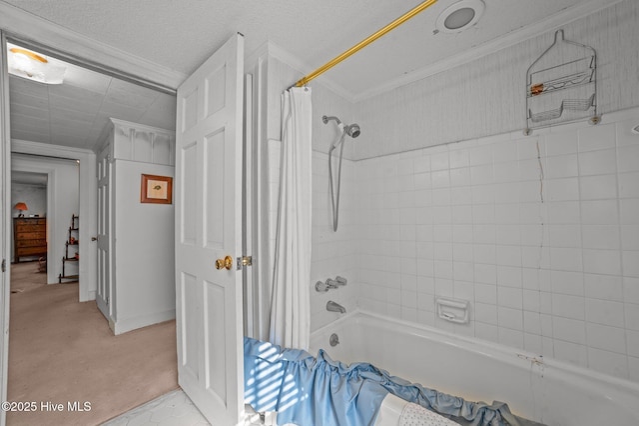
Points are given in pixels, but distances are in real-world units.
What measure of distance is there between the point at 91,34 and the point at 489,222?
7.79 feet

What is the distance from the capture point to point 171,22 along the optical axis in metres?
1.26

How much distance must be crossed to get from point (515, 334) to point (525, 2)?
168cm

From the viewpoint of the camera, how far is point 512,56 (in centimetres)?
145

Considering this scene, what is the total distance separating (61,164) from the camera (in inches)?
159

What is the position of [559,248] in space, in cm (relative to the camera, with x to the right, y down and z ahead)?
(123, 18, 132)

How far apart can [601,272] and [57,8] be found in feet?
9.12

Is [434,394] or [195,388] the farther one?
[195,388]

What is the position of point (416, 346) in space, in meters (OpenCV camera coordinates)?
(0.63, 0.86, 1.67)

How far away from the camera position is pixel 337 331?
1838 mm

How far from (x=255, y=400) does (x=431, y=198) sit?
1.55 meters

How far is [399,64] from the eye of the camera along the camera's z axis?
5.57ft

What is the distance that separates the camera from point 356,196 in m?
2.13

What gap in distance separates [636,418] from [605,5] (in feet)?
5.86

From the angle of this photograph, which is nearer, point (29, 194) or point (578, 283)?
point (578, 283)

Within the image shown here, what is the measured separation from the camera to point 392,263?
1901 mm

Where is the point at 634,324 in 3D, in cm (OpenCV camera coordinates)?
(140, 50, 115)

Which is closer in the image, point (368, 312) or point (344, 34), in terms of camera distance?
point (344, 34)

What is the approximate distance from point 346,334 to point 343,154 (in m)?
1.36

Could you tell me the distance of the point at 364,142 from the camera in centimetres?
208

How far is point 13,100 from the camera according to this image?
6.84 feet

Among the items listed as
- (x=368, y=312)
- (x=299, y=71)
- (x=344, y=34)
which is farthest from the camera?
(x=368, y=312)

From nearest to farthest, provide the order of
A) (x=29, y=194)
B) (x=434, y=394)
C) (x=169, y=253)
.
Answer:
(x=434, y=394) → (x=169, y=253) → (x=29, y=194)
